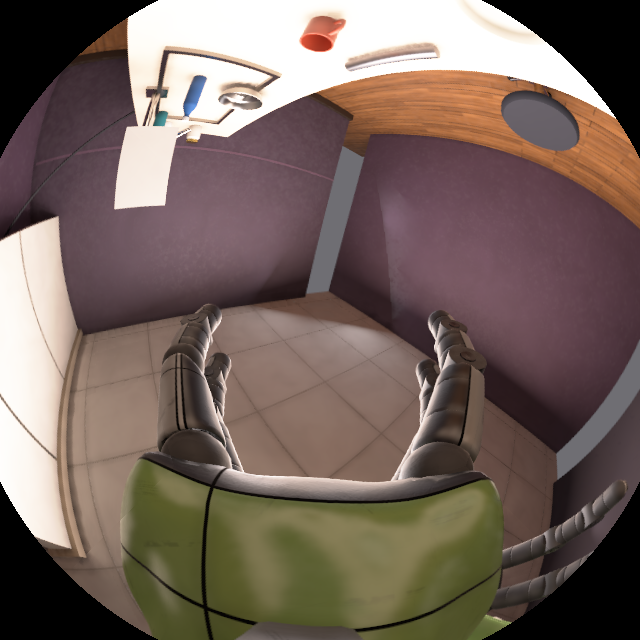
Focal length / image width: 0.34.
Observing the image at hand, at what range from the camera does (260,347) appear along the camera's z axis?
1842 mm

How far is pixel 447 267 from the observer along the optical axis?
2.02m

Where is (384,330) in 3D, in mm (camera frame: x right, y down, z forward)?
(829, 135, 2693)

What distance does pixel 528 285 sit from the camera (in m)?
1.38

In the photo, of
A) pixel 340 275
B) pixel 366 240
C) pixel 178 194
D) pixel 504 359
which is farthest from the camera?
pixel 340 275

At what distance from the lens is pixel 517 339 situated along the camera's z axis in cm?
153.5

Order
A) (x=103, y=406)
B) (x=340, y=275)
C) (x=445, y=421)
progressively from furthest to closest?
(x=340, y=275)
(x=103, y=406)
(x=445, y=421)

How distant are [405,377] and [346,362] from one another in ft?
1.99

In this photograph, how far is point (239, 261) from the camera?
6.837 feet

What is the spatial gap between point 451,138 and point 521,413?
10.439ft

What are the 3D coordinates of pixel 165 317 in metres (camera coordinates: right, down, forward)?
(-1.554, -0.025, 1.790)

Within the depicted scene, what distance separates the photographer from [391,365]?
2.05m

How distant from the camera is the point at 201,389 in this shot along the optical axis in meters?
0.06

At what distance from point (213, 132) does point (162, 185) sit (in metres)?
1.13

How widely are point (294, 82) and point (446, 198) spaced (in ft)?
6.89

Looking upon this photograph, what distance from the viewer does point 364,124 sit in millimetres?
1962

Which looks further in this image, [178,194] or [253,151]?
[253,151]

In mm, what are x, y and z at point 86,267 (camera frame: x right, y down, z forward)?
(-1956, -440, 1002)

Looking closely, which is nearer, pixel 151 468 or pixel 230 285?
pixel 151 468

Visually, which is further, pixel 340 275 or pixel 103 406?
pixel 340 275

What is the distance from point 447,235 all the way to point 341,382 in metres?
1.88

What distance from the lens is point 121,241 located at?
1166mm

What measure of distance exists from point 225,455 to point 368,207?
120.50 inches
